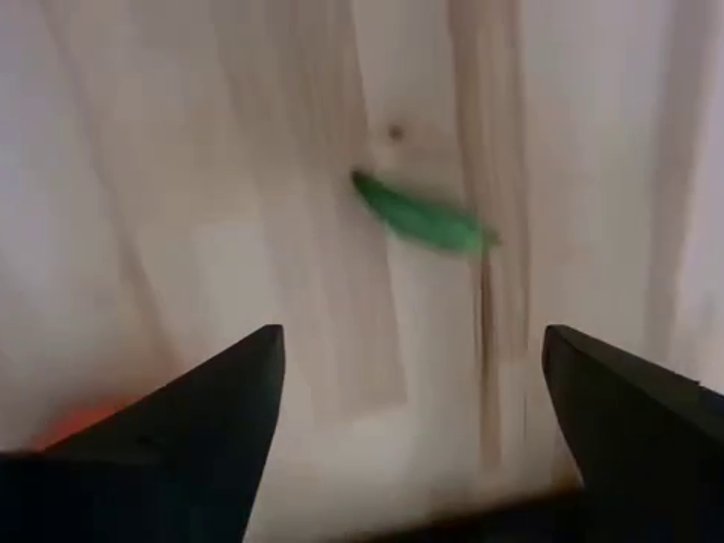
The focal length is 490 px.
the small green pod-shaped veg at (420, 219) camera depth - 18.2 centimeters
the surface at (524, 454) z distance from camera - 25.0 centimeters
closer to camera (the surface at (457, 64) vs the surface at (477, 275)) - the surface at (457, 64)
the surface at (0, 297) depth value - 18.4 centimeters
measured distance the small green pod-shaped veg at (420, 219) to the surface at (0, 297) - 15.7 centimeters
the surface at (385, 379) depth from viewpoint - 22.0 centimeters
